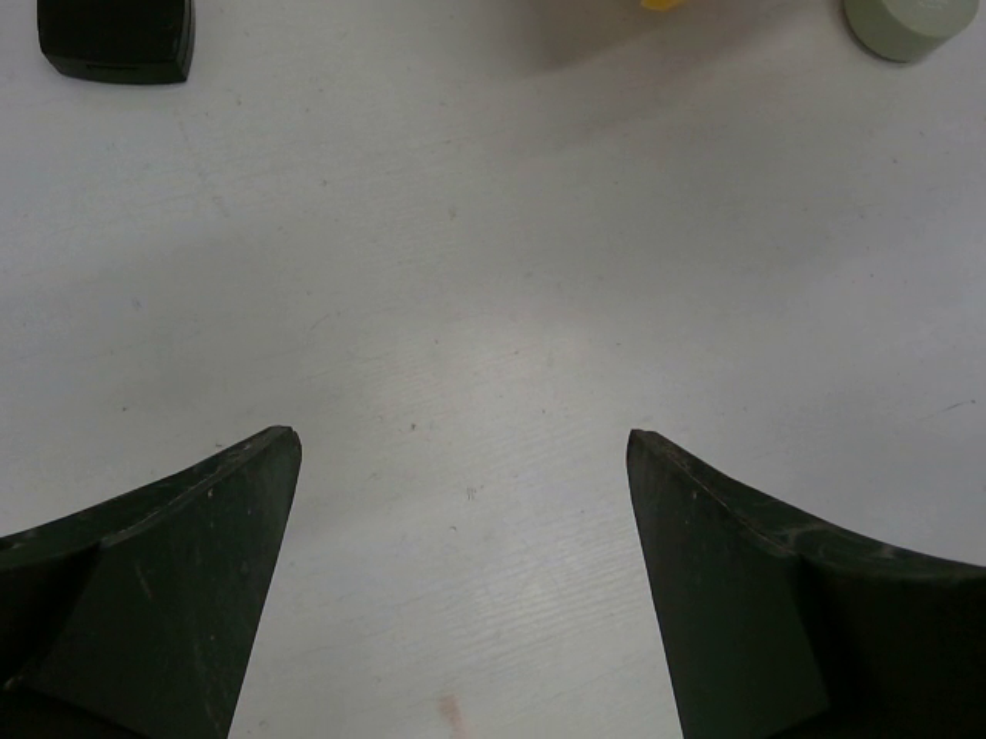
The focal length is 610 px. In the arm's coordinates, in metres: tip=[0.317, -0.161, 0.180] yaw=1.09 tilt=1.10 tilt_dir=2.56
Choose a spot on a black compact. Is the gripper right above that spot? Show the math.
Black compact: at (128, 42)
Where the gripper would land: (413, 472)
Gap right in the picture ~ -0.147 m
Gap up in the picture ~ 0.209 m
Picture right, in the arm's axes = (cos(yaw), sin(yaw)) = (cos(1.09), sin(1.09)) = (0.462, 0.887)
Picture up, in the arm's axes = (-sin(yaw), cos(yaw)) = (-0.887, 0.462)
Move = gap right * picture right + gap up * picture up = -0.147 * (0.462, 0.887) + 0.209 * (-0.887, 0.462) = (-0.253, -0.034) m
New position = tip + move = (0.317, -0.161) + (-0.253, -0.034) = (0.064, -0.195) m
Distance to move = sqrt((-0.253)**2 + (-0.034)**2) = 0.255 m
Lined up (within 0.02 m)? 0.255 >= 0.02, so no
